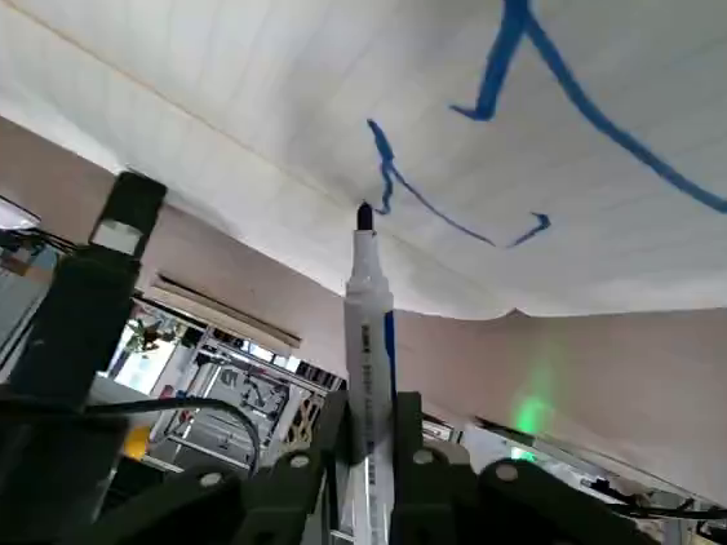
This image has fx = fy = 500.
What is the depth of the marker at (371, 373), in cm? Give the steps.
Actual span ≈ 1.3 cm
Endpoints: (349, 374), (394, 373)
Span in pixels = √((394 − 349)² + (374 − 373)²) = 45 px
Depth = focal length × actual span ÷ span in pixels = 500 × 1.3 ÷ 45 = 14.4 cm
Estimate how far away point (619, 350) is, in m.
0.202
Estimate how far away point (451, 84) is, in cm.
8.5
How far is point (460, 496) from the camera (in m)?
0.099
